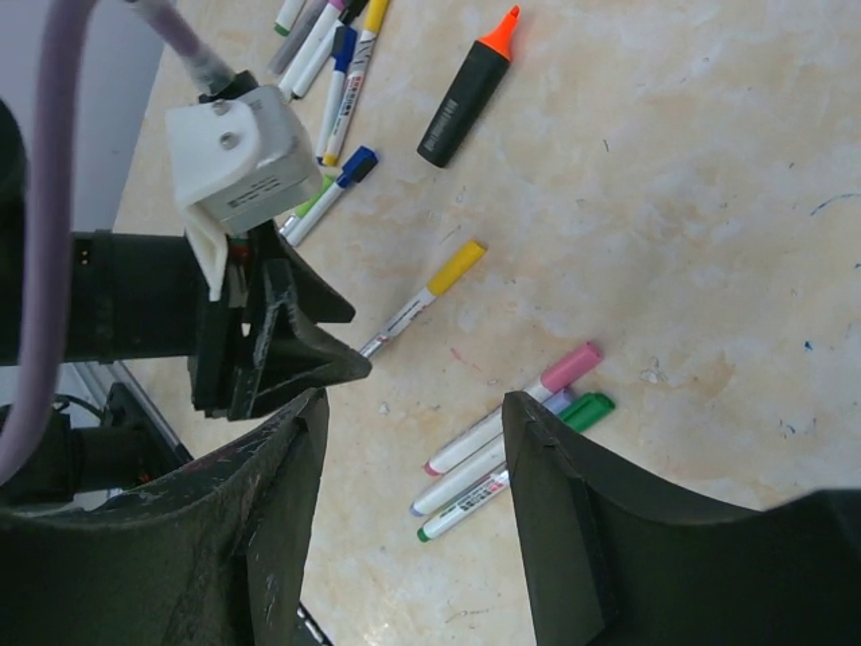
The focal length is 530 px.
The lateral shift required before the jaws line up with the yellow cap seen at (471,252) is 3 cm right.
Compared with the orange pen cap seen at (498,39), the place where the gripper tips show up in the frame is lower.
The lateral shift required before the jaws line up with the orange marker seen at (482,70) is 3 cm right.
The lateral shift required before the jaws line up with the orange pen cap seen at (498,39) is 4 cm right.
